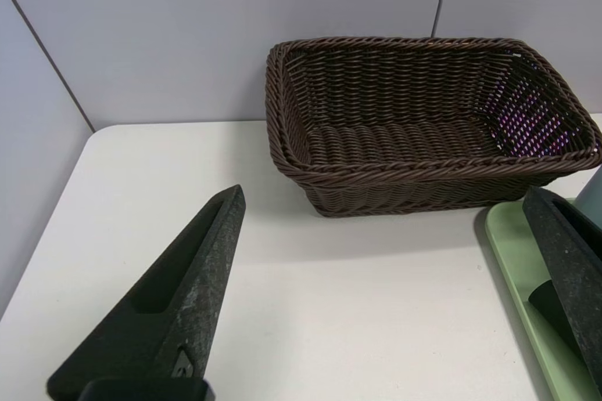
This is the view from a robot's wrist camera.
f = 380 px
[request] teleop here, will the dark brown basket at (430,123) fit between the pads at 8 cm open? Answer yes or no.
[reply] no
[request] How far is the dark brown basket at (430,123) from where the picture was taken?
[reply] The camera is separated from the dark brown basket at (430,123) by 47.0 cm.
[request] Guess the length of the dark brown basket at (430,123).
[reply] The estimated length of the dark brown basket at (430,123) is 29.6 cm.
